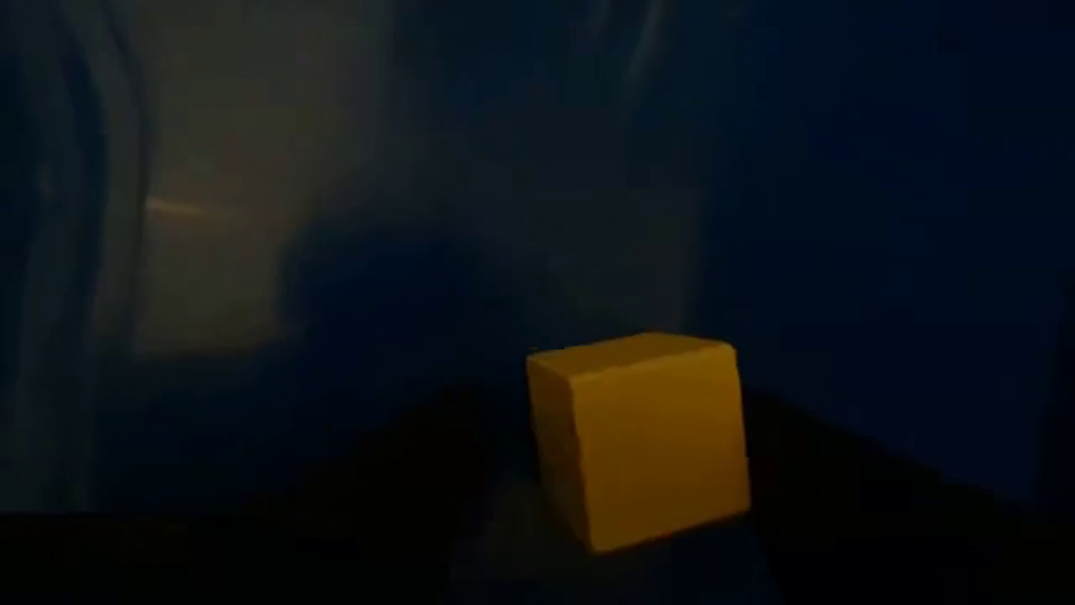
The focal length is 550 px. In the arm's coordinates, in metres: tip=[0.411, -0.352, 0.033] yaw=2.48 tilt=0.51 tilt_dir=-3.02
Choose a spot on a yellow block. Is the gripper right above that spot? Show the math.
Yellow block: pixel (639, 436)
Spot straight below the gripper: (585, 395)
Gap right in the picture ≈ -0.003 m
Gap up in the picture ≈ -0.002 m
Picture right, in the arm's axes = (cos(yaw), sin(yaw)) = (cos(2.48), sin(2.48)) = (-0.789, 0.614)
Picture up, in the arm's axes = (-sin(yaw), cos(yaw)) = (-0.614, -0.789)
Move = gap right × picture right + gap up × picture up = -0.003 × (-0.789, 0.614) + (-0.002) × (-0.614, -0.789) = (0.004, 0.000) m
Goal = tip + move = (0.411, -0.352) + (0.004, 0.000) = (0.415, -0.352) m
Distance to move = √(0.004² + 0.000²) = 0.004 m
Lined up (within 0.02 m)? 0.004 < 0.02, so yes
